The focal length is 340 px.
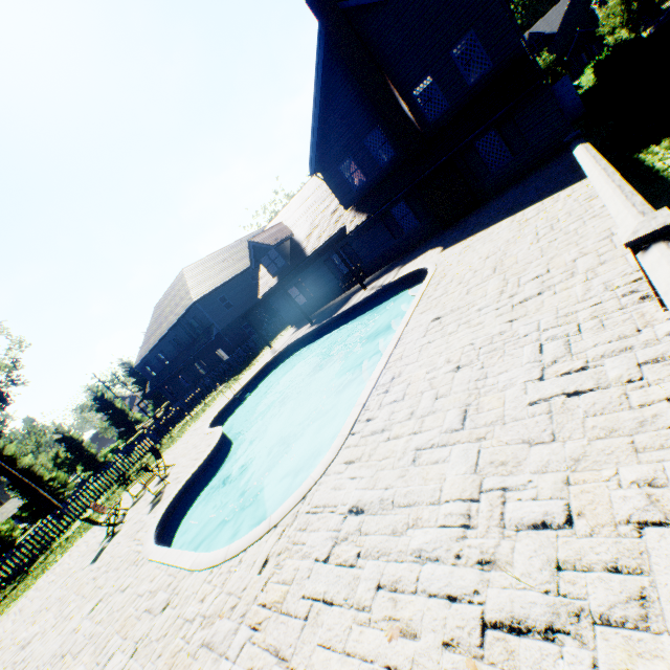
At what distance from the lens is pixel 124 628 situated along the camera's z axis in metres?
5.91

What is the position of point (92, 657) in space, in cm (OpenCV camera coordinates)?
(-420, 559, 580)

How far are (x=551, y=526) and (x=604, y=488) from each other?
0.52m

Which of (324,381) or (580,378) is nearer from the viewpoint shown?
(580,378)

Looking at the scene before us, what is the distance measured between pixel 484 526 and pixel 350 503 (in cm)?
200

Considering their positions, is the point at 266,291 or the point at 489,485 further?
the point at 266,291

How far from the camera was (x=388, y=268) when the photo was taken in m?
19.1

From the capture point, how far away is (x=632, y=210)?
4266mm

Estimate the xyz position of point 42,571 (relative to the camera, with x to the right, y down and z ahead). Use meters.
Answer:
(-12.47, 10.06, 14.28)

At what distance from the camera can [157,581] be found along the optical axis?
21.4ft

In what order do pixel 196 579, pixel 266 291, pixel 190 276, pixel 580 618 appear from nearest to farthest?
pixel 580 618 < pixel 196 579 < pixel 266 291 < pixel 190 276

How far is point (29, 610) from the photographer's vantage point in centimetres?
1067

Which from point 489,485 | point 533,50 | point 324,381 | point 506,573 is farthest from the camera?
point 533,50

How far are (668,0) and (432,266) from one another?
94.7m

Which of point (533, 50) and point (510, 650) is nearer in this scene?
point (510, 650)

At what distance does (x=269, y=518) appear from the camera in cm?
561

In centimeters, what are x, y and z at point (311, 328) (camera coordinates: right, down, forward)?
(-141, -41, 2005)

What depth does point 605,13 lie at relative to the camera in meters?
39.4

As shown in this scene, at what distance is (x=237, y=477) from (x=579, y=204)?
43.6 feet

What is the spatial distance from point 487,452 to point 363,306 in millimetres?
13245

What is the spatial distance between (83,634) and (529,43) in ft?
271

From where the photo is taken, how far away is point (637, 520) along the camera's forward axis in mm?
2402

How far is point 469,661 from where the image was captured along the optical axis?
93.6 inches
